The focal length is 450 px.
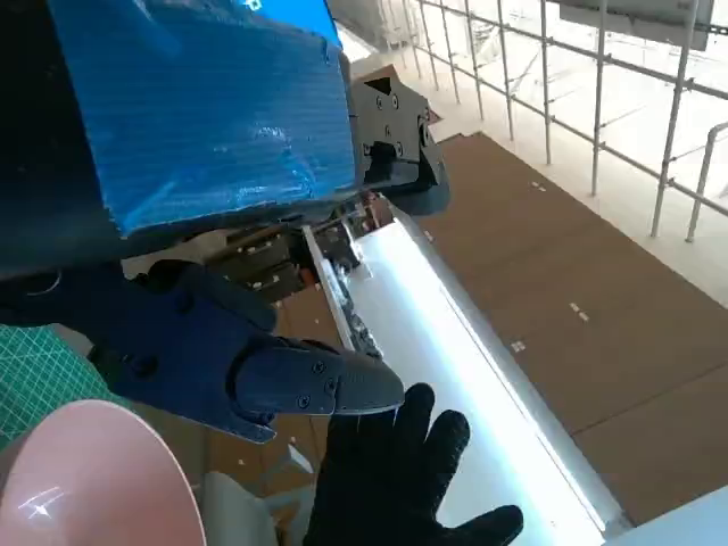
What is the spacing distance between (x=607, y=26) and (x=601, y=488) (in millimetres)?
2697

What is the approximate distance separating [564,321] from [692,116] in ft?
4.975

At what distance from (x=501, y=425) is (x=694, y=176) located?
6.043 ft

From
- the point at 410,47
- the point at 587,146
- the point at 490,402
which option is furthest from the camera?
the point at 410,47

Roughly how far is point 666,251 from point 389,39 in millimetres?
3812

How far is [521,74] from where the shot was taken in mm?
3627

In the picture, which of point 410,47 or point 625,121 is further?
point 410,47

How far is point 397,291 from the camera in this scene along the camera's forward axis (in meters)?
2.920

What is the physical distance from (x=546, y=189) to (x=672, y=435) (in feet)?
5.250

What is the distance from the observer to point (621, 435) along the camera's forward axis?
1593 millimetres

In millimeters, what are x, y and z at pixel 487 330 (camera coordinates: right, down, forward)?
(618, 270, 2210)

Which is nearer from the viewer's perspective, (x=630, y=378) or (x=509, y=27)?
(x=630, y=378)

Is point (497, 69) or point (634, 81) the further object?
point (497, 69)

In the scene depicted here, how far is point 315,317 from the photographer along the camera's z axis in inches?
99.60

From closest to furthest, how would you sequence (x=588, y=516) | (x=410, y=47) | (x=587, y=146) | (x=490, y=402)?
(x=588, y=516) < (x=490, y=402) < (x=587, y=146) < (x=410, y=47)

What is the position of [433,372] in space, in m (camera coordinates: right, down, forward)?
(0.381, 0.517, 2.385)

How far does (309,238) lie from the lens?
3.194 metres

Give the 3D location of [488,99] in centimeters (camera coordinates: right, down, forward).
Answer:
(116.9, -163.6, 411.9)

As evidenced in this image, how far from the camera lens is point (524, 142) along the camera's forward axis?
3.610 meters

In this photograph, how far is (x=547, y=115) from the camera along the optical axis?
11.268ft

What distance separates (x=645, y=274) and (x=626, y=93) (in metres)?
1.493

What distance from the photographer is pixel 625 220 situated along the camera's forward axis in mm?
2741

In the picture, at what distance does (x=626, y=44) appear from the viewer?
9.051 ft
